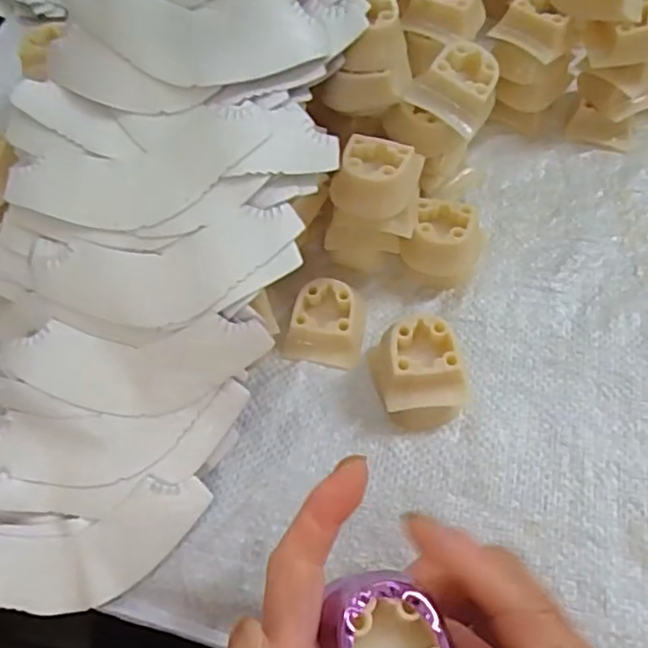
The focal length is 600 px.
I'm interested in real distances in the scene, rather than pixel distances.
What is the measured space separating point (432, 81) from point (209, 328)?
15.6 centimetres

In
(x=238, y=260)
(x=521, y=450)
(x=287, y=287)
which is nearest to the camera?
(x=238, y=260)

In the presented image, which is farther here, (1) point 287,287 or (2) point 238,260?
(1) point 287,287

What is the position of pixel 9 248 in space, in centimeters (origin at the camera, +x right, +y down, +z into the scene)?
(-14.0, -3.3, 26.5)

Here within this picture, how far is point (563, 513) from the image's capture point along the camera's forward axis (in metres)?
0.260

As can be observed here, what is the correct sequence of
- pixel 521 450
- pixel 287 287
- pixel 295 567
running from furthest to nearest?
1. pixel 287 287
2. pixel 521 450
3. pixel 295 567

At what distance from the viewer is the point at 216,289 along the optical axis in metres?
0.242

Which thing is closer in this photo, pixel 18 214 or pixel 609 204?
pixel 18 214

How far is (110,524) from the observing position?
0.255 m

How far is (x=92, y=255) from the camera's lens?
25.5 centimetres

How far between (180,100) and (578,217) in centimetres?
21.9

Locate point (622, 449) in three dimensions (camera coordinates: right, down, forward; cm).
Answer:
(13.6, 5.7, 27.2)

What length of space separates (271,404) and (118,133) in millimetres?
140

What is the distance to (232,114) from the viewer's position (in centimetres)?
24.9

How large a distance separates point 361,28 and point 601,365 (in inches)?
7.68

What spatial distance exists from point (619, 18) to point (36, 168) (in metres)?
0.299

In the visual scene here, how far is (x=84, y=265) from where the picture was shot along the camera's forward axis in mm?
256

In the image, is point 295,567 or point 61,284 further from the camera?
point 61,284

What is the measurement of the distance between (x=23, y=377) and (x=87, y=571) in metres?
0.087

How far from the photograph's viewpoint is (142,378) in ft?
0.842

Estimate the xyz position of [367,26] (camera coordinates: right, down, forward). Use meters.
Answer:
(0.020, -0.134, 0.269)

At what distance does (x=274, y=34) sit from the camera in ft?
0.845

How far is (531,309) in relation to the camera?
1.003 ft
